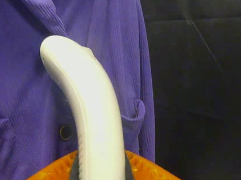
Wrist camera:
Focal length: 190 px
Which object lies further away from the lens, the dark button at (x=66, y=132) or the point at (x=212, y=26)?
The point at (x=212, y=26).
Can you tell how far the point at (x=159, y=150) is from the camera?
Roughly 75.5 centimeters.
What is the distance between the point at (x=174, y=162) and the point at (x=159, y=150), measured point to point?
Roughly 9.1 centimeters.
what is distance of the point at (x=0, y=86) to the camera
Roughly 16.4 centimeters.
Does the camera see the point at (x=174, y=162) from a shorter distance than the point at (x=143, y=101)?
No.
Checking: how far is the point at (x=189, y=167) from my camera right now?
Roughly 66.1 centimeters.
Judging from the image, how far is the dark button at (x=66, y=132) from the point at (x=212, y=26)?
Roughly 60.3 centimeters.
